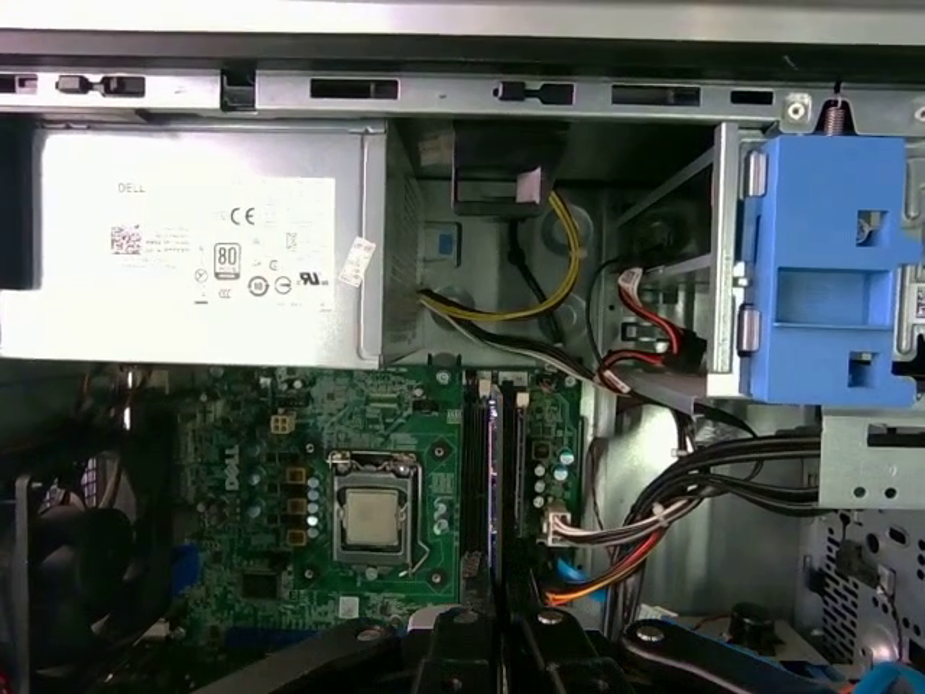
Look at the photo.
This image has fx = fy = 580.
The real width of the CPU socket is roughly two inches.
